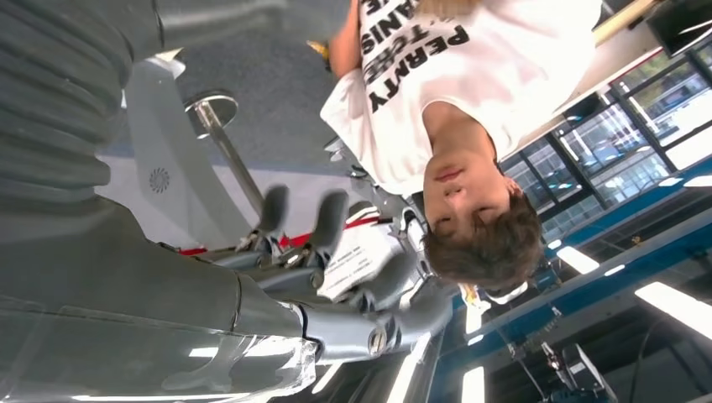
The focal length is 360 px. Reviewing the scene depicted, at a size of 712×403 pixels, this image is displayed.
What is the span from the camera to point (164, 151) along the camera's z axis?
1340mm

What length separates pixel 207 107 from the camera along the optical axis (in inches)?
75.34

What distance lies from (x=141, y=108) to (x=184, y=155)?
25.1 centimetres

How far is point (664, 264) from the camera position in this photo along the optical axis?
3.059 metres

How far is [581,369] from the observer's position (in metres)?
1.709

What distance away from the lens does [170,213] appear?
4.236 feet

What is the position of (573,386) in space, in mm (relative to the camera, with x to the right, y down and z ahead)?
(1044, 865, 1714)

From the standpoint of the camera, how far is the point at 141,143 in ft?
4.509

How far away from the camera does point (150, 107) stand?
1.378 m

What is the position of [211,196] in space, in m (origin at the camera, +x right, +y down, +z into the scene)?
(-0.542, -0.038, 1.358)

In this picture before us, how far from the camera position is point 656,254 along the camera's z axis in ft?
10.014

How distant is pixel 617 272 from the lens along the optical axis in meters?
3.147

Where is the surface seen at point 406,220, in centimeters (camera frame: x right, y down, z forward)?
(26.4, 7.3, 185.4)

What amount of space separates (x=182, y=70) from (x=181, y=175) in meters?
0.632
